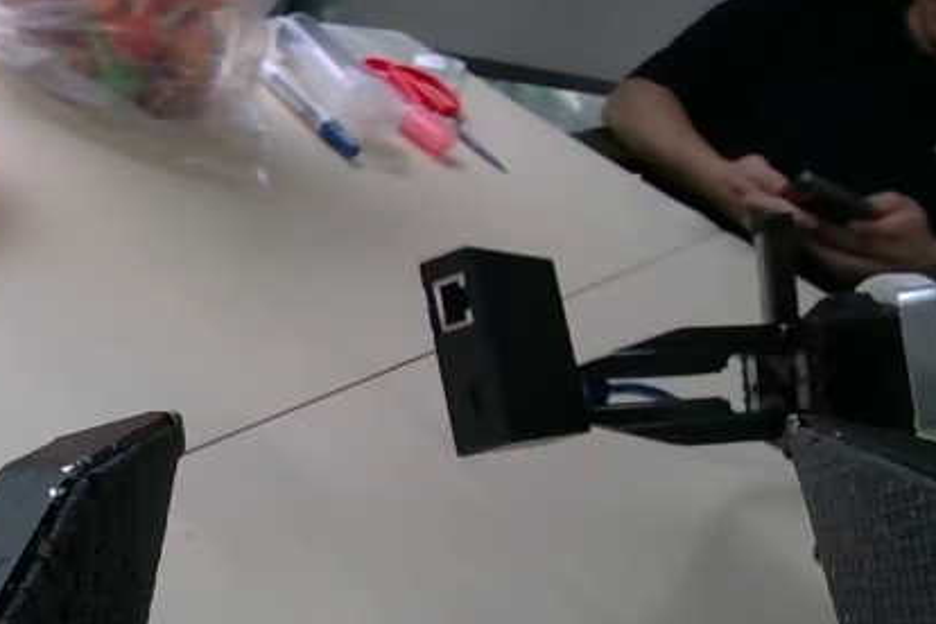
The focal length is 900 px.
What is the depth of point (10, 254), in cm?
36.2
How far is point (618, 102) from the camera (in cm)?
98.1
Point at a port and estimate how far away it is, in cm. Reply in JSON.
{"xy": [451, 292], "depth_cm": 23.6}
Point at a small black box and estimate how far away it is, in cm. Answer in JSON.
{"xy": [496, 304], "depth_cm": 23.2}
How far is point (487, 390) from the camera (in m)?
0.233
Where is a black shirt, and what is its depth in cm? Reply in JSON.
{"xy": [806, 73], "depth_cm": 95.4}
